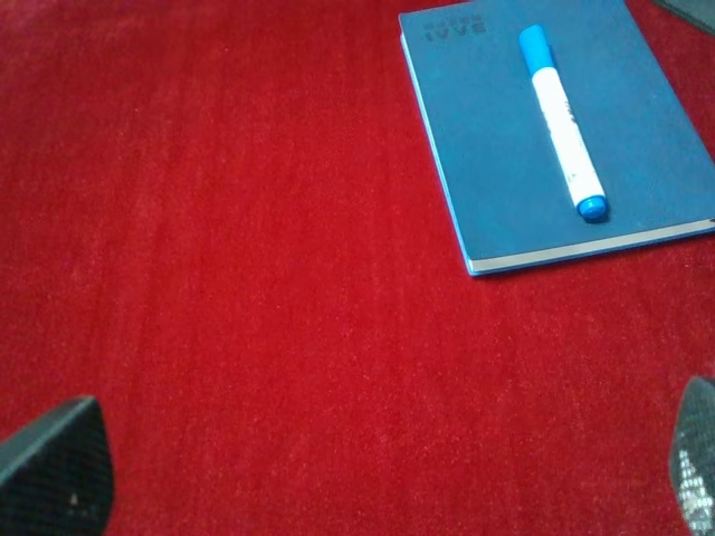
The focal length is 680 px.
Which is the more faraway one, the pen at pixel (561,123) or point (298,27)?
point (298,27)

